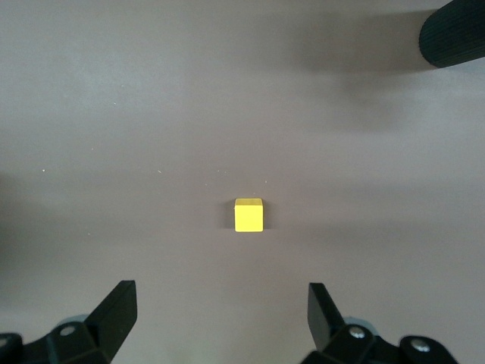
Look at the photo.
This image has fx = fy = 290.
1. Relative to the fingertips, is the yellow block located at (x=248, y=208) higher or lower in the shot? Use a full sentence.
In the shot, the yellow block located at (x=248, y=208) appears higher than the fingertips.
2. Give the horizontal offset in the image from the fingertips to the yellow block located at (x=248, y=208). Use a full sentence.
The left/right gap between the gripper fingers and the yellow block located at (x=248, y=208) measures 2.1 cm to the right.
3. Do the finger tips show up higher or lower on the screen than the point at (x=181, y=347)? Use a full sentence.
In the picture, the finger tips appear higher than the point at (x=181, y=347).
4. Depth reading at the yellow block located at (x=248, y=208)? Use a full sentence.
The picture puts the yellow block located at (x=248, y=208) at a depth of 51.3 cm.
